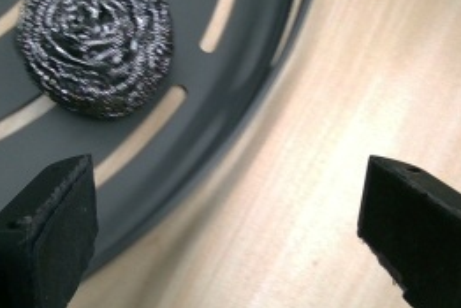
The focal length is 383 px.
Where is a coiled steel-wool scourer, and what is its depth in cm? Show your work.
Location: (94, 39)
Edge pixels: (22, 15), (170, 59)
Apparent size = sqrt((170 - 22)^2 + (59 - 15)^2) = 154 px
Actual size: about 5.6 cm
Depth = focal length * actual size / apparent size = 383 * 5.6 / 154 = 13.9 cm
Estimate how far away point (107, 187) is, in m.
0.165
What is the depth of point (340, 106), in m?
0.188
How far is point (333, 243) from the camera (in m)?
0.175
